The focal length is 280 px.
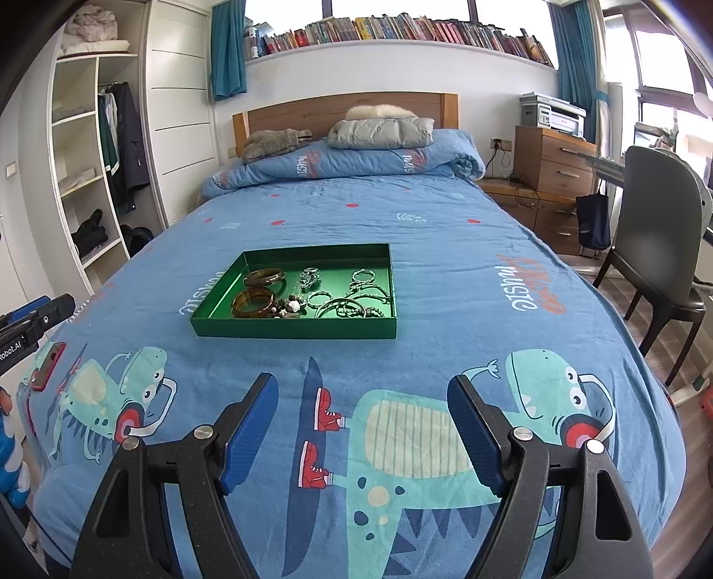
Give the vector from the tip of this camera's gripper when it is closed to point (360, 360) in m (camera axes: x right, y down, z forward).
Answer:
(-0.004, 0.030, 0.192)

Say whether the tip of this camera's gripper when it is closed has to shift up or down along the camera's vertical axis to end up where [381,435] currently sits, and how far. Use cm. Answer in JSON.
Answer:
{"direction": "down", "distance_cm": 9.1}

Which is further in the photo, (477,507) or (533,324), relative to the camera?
(533,324)

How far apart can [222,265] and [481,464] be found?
616mm

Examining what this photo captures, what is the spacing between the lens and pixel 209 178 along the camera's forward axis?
129.2 cm

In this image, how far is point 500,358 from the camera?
30.0 cm

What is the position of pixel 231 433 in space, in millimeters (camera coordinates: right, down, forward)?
(-40, 40, 71)

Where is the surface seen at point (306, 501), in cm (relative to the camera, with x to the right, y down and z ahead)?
(-4.9, 17.4, 19.3)

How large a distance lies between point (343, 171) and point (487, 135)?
44.14 inches

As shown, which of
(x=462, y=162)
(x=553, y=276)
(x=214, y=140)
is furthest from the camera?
(x=214, y=140)

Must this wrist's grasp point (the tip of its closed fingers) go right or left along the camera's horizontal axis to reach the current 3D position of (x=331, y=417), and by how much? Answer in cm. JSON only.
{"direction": "left", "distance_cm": 3.3}

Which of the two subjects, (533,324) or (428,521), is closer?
(428,521)

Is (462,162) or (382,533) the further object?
(462,162)

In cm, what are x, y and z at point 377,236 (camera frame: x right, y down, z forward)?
(3.5, -15.7, 63.0)

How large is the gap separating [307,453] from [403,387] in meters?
0.12

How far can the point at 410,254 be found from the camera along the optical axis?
1.786 feet

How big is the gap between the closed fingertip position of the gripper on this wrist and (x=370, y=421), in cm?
15.2

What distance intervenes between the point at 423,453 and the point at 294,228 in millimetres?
639

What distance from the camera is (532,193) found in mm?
1360

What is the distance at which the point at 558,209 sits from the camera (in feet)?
4.52

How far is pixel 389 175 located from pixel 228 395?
1.30m

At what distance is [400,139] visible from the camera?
1.19 metres

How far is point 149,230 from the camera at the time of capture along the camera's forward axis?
1327mm

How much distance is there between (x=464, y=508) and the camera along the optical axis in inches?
6.96

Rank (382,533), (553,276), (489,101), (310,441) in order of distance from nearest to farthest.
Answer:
(382,533) → (310,441) → (553,276) → (489,101)

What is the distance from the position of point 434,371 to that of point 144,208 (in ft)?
6.07

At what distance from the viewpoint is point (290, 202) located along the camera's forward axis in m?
0.96
